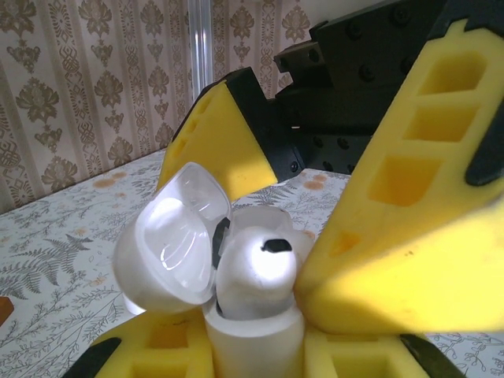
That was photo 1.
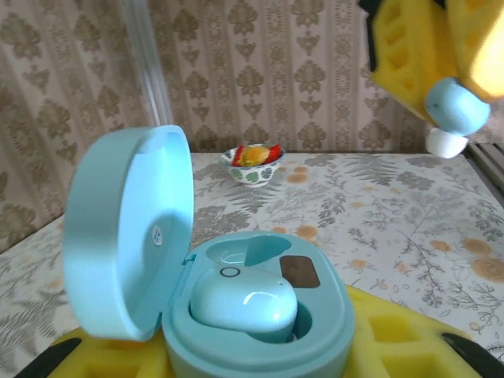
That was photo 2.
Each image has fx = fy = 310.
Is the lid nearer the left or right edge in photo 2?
left
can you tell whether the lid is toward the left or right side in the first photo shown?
left
